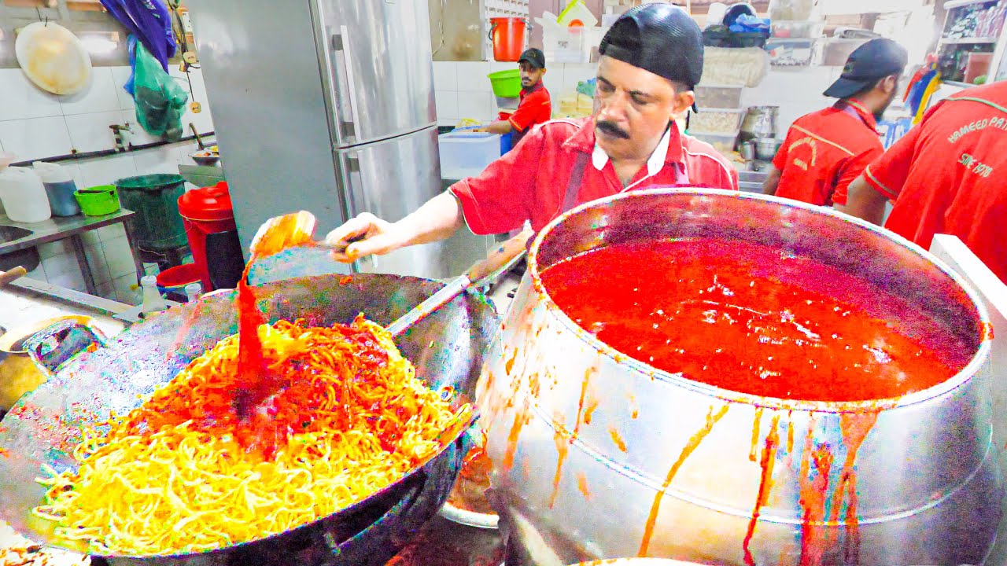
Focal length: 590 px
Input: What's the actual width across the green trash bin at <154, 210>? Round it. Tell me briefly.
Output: About 0.3 m, judging by the image.
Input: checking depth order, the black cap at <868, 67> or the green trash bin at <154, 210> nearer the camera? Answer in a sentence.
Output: It looks like the black cap is nearer.
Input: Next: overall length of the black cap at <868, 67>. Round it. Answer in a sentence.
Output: I make the black cap at <868, 67> about 0.3 m.
